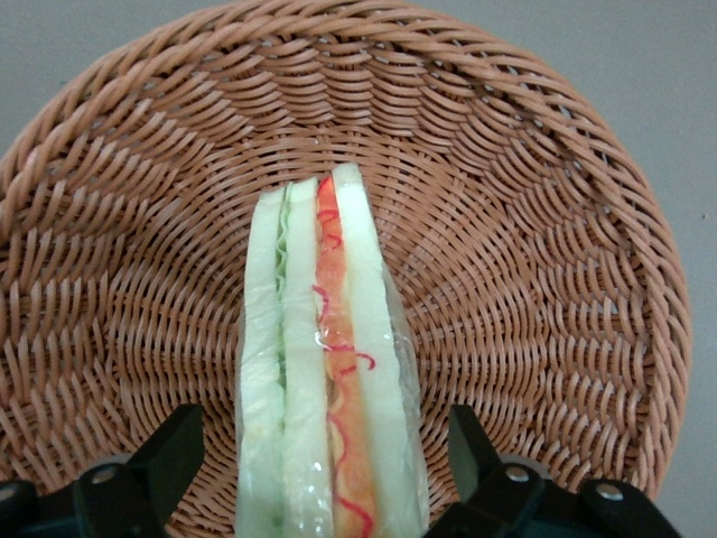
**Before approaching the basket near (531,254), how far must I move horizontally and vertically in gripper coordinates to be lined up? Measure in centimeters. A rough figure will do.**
right: 9 centimeters, up: 5 centimeters

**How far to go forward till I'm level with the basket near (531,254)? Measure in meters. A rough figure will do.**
approx. 0.05 meters

